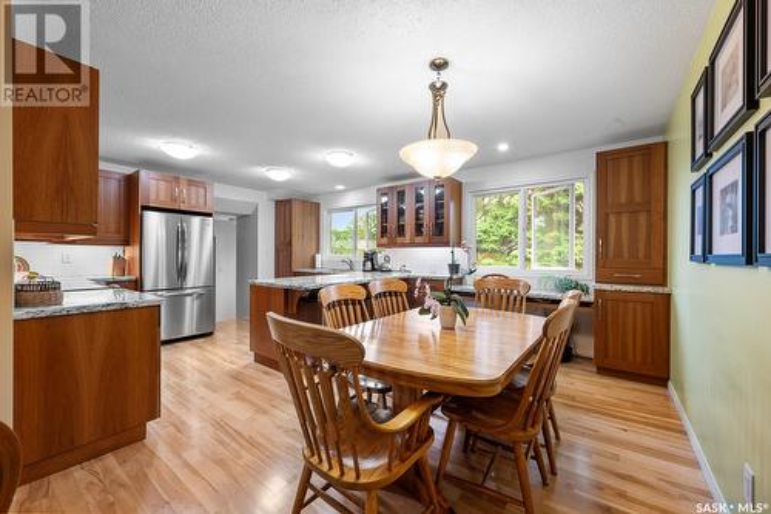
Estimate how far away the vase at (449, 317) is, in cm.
204.5
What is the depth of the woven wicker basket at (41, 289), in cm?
181.8
